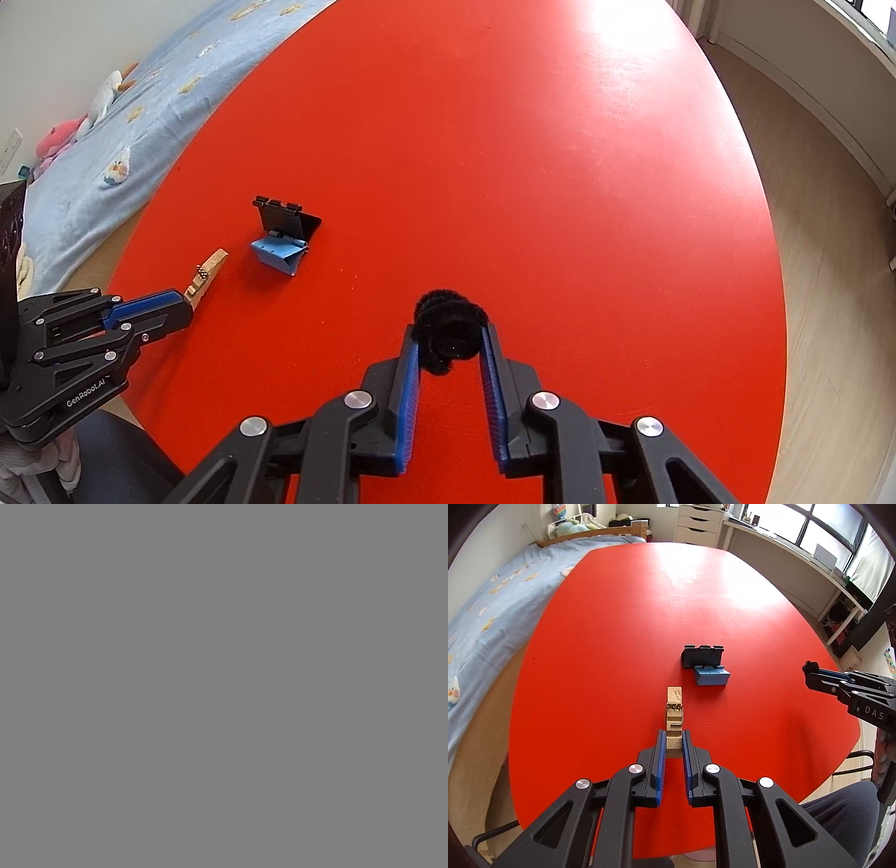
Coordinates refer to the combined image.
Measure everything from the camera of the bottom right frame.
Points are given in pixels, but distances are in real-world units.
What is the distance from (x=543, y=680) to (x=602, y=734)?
9.6cm

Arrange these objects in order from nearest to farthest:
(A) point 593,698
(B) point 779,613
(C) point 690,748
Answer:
(C) point 690,748, (A) point 593,698, (B) point 779,613

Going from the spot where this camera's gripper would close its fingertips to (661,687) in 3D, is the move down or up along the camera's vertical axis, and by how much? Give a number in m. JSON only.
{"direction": "up", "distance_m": 0.041}

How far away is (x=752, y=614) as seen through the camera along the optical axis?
0.25 m

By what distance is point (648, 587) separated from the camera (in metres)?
0.25

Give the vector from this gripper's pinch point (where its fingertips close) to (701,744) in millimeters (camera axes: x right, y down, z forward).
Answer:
(23, 8, 9)

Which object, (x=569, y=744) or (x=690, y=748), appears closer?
(x=690, y=748)

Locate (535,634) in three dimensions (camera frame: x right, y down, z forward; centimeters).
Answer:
(-20.0, -8.6, 17.9)

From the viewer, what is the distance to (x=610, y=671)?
0.16 meters

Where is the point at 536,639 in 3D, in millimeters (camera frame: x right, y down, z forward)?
(-190, -75, 174)

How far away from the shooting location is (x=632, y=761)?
0.415 ft

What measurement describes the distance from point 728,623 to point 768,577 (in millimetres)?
1897

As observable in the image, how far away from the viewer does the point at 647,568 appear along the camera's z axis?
0.29 m

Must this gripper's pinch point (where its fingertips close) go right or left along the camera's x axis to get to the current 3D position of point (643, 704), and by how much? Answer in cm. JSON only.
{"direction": "left", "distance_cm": 2.7}

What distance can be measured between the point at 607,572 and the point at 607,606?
14.8cm

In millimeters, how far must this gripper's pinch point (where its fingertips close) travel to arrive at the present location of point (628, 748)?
38

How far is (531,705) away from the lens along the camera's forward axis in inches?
5.25

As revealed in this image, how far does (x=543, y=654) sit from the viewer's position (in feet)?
0.54

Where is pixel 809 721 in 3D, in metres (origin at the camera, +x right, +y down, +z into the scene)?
(0.168, 0.035, 0.162)

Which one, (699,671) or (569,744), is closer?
(569,744)

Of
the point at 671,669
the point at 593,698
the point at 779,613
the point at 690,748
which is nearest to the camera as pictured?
the point at 690,748

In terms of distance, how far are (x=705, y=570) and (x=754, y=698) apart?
0.32 m

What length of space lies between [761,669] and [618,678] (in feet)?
0.54

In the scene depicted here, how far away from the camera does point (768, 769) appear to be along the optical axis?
5.23 inches

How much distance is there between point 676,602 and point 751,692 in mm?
168

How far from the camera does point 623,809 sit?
0.05 meters
